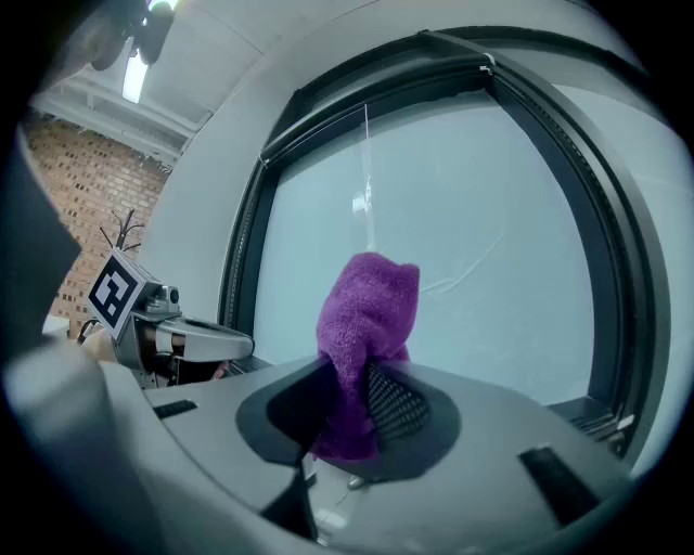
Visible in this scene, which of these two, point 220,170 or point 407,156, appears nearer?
point 407,156

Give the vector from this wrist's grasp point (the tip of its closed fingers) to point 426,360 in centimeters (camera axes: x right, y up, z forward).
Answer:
(13.1, -8.2, 12.1)

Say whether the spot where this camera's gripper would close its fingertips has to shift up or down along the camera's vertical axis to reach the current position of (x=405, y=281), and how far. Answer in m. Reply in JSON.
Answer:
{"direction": "up", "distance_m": 0.049}

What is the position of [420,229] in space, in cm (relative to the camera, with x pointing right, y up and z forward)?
(13.0, 8.3, 27.5)

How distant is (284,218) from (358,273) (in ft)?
1.594

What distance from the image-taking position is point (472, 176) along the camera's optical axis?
23.6 centimetres

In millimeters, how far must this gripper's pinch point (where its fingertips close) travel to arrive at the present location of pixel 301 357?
300

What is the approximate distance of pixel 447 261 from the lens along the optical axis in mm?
242

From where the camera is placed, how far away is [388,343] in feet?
0.351

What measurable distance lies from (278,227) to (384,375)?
1.792ft

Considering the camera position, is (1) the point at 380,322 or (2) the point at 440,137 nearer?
(1) the point at 380,322

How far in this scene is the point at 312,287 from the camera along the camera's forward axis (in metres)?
0.377

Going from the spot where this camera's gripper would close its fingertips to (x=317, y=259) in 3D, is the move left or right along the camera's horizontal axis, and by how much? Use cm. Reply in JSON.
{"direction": "left", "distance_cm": 6.8}

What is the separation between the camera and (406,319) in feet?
0.360

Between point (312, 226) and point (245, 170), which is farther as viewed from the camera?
point (245, 170)

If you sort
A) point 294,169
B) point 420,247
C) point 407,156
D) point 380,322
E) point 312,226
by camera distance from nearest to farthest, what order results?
point 380,322, point 420,247, point 407,156, point 312,226, point 294,169

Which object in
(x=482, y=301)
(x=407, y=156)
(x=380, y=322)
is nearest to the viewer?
(x=380, y=322)

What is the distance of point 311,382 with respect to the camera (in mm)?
77

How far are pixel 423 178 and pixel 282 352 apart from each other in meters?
0.526

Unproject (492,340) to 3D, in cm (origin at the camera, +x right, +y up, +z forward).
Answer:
(21.2, -9.6, 18.4)

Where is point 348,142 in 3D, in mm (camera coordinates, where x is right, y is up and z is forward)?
(1, 414, 427)

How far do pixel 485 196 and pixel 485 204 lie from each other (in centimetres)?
1.6

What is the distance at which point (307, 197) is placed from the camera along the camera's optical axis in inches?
18.17

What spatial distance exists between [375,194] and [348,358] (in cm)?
34.0

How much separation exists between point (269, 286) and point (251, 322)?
0.137 m

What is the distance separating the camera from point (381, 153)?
354 mm

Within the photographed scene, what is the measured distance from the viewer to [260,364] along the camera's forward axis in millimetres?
389
